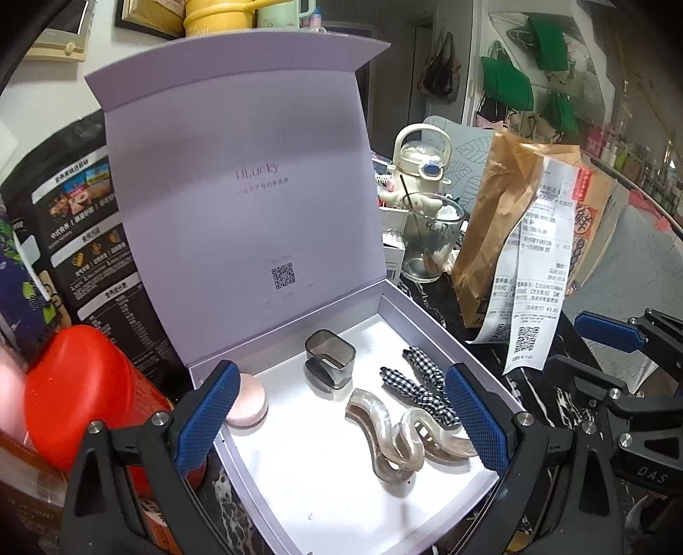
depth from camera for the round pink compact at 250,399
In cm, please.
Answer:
around 21.0cm
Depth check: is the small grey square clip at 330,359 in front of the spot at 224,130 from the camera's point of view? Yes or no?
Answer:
no
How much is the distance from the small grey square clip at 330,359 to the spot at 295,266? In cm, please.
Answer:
around 8.6cm
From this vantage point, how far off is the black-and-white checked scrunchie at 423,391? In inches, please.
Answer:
around 8.7in
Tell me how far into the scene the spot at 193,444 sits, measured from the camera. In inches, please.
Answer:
around 2.5in
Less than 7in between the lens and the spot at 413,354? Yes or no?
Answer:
no
